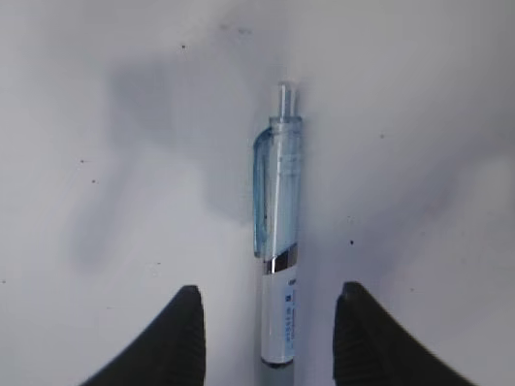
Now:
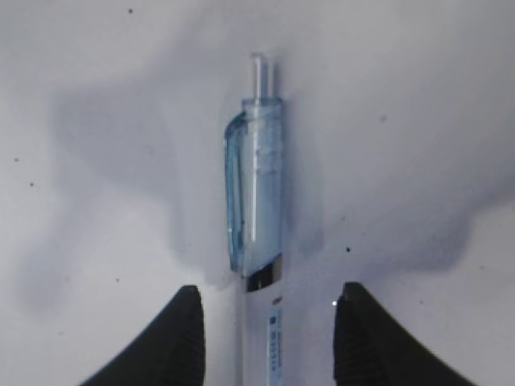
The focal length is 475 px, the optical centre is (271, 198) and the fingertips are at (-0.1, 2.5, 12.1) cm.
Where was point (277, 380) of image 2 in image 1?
[291, 350]
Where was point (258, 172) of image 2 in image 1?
[280, 175]
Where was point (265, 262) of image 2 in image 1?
[283, 250]
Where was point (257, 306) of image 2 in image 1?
[274, 286]
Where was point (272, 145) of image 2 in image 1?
[292, 154]
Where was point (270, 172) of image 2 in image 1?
[290, 175]
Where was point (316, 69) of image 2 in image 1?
[331, 94]
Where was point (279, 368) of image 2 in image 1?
[293, 339]
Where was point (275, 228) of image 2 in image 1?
[293, 222]
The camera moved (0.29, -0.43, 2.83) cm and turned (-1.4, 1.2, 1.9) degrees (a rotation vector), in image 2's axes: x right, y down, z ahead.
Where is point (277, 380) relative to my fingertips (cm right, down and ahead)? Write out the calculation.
In image 1: (291, 350)
Lens distortion: small
Corrected for the turn = (291, 350) rotated by (1.4, -1.2, -1.9) degrees = (286, 337)
Shift in y = 337 - 380 = -43 px
Pixels from centre = 337 - 198 = 139 px
Depth = (focal length * move down - pixels from centre * move ahead) / shift = (475 * (-0.43) - 139 * 2.83) / (-43) = (-204.25 - 393.37) / (-43) = -597.62 / (-43) = 13.9 cm
Right of the camera = (x - centre x) * depth / focal length = (277 - 271) * 13.9 / 475 = 0.2 cm
Down from the camera = (y - centre y) * depth / focal length = (380 - 198) * 13.9 / 475 = 5.3 cm
Offset = (right, down, depth) - fingertips = (0.2, 5.3, 13.9) - (-0.1, 2.5, 12.1) = (0.3, 2.8, 1.8) cm
Between the fingers? no
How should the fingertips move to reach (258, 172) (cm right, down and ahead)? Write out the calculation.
In image 1: (280, 175)
Lens distortion: small
Corrected for the turn = (280, 175) rotated by (1.4, -1.2, -1.9) degrees = (269, 163)
Shift in x = 269 - 258 = 11 px
Pixels from centre = 269 - 271 = -2 px
Depth = (focal length * move right - pixels from centre * move ahead) / shift = (475 * 0.29 - (-2) * 2.83) / 11 = (137.75 - (-5.66)) / 11 = 143.41 / 11 = 13.0 cm
Right of the camera = (x - centre x) * depth / focal length = (258 - 271) * 13.0 / 475 = -0.4 cm
Down from the camera = (y - centre y) * depth / focal length = (172 - 198) * 13.0 / 475 = -0.7 cm
Offset = (right, down, depth) - fingertips = (-0.4, -0.7, 13.0) - (-0.1, 2.5, 12.1) = (-0.3, -3.2, 0.9) cm
Between the fingers? no
